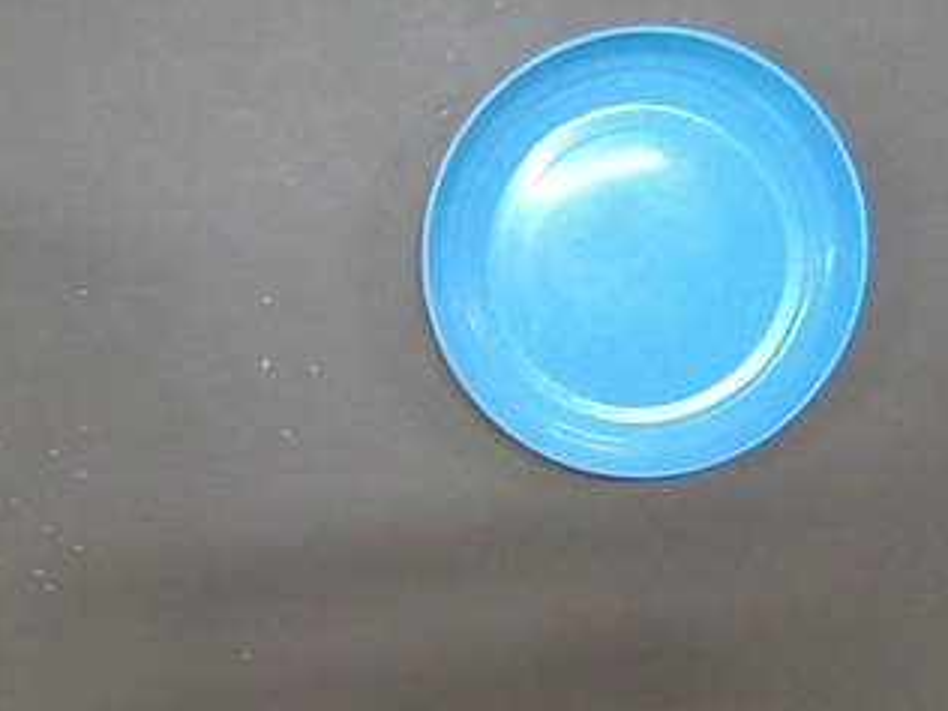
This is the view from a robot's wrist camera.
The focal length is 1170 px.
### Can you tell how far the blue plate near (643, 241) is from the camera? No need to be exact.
The camera is 53 cm from the blue plate near (643, 241).

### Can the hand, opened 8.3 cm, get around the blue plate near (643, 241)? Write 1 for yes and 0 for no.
0

